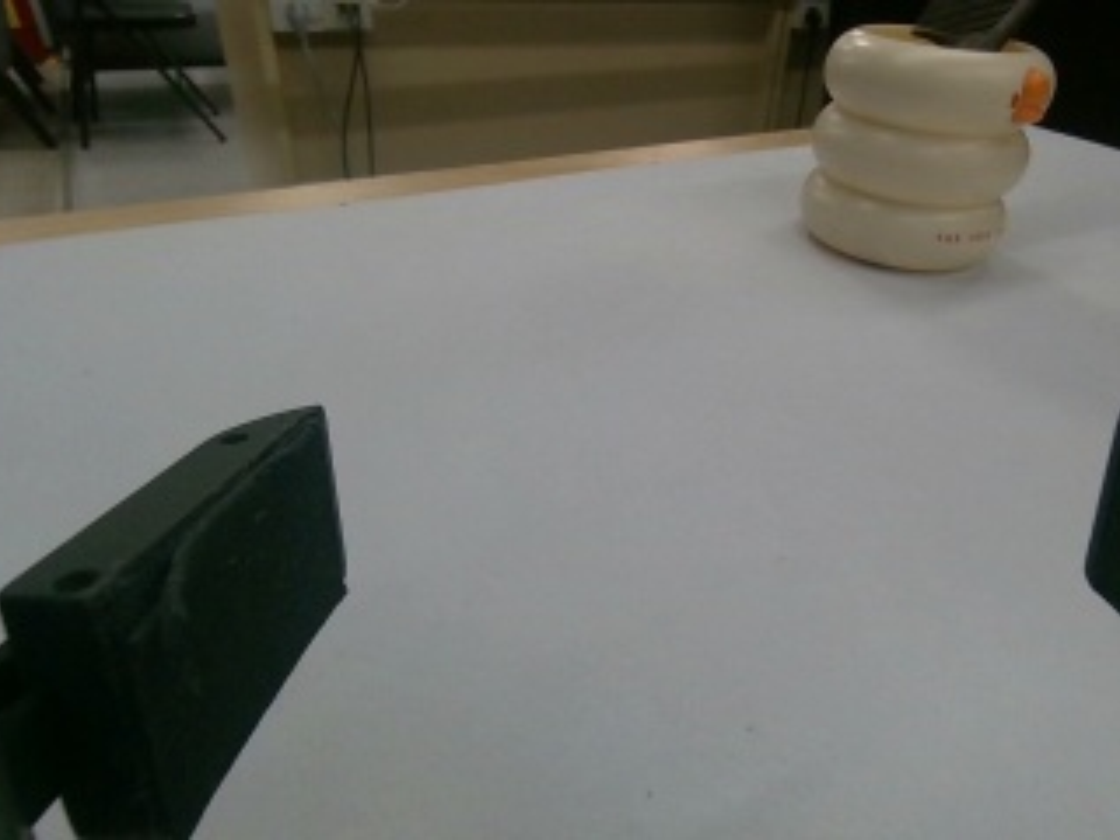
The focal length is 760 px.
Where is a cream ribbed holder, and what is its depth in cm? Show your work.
Location: (918, 138)
Endpoints: (901, 268), (944, 52)
Apparent size = √((944 - 901)² + (268 - 52)²) = 220 px
Real size ≈ 9.4 cm
Depth = focal length · real size / apparent size = 760 · 9.4 / 220 = 32.5 cm
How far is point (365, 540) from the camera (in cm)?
20.0
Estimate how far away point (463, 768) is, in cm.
15.1
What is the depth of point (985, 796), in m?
0.153
